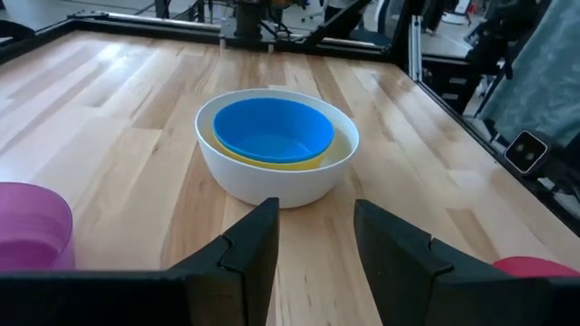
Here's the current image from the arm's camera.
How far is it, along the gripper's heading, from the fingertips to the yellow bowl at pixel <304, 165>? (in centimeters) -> 14.8
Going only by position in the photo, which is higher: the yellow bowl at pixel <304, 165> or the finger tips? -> the yellow bowl at pixel <304, 165>
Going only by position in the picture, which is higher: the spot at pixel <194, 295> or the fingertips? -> the fingertips
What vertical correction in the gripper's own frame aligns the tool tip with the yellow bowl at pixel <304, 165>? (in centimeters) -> 3.3 down
